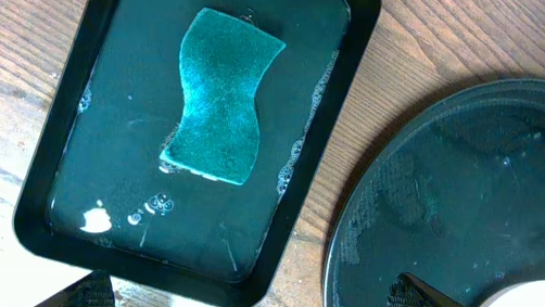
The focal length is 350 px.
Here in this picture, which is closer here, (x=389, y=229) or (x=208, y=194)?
(x=208, y=194)

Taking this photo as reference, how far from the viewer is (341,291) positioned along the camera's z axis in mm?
318

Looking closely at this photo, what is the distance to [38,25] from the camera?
0.809ft

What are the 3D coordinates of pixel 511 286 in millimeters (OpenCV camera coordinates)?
(239, 134, 359)

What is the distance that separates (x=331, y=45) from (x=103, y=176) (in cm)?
21.2

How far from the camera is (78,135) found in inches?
10.16

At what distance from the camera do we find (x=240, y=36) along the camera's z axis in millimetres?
260

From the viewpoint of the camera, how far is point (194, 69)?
25.6 centimetres

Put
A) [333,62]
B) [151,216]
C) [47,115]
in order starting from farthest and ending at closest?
1. [333,62]
2. [151,216]
3. [47,115]

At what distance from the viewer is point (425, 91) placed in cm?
32.5

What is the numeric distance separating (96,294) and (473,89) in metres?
0.338

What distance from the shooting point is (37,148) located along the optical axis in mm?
229

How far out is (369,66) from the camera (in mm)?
310

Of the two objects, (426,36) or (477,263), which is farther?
(477,263)

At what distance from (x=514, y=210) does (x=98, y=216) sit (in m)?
0.383

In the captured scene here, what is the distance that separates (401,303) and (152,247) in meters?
0.232

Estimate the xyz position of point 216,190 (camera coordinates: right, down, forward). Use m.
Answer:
(-0.046, 0.030, 0.287)

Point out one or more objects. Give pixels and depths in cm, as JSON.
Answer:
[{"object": "rectangular tray", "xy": [45, 197], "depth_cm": 25.3}, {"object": "round tray", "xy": [467, 188], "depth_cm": 34.0}]
